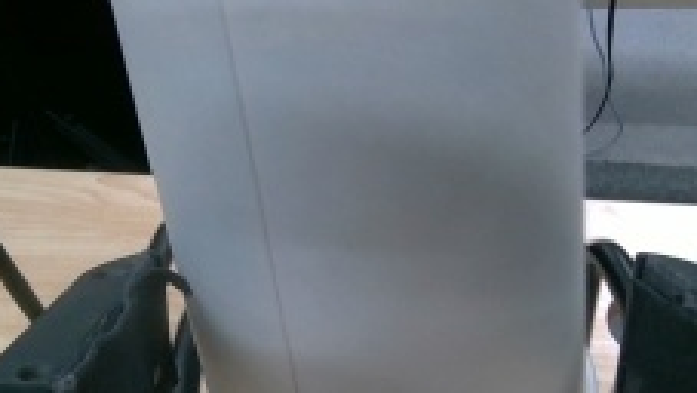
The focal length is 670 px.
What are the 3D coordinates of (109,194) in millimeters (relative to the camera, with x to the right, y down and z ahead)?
(-153, -1, 425)

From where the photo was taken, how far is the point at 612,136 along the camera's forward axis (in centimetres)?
157.7

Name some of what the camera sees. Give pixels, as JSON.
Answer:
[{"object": "top cup", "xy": [369, 198]}]

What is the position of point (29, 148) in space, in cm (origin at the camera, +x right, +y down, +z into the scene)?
(-68.2, -10.0, 142.8)

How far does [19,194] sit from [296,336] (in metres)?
0.42

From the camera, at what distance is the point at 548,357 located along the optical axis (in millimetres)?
99

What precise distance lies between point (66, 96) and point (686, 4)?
1.25 meters

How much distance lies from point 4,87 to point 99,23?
247 millimetres

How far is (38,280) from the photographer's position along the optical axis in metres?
0.36

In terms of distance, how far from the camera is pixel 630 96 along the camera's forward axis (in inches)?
66.80

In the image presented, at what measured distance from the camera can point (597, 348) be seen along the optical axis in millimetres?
273

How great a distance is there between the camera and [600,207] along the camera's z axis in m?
0.35

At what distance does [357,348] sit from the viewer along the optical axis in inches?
3.50

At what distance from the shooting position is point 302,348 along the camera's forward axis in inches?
3.12
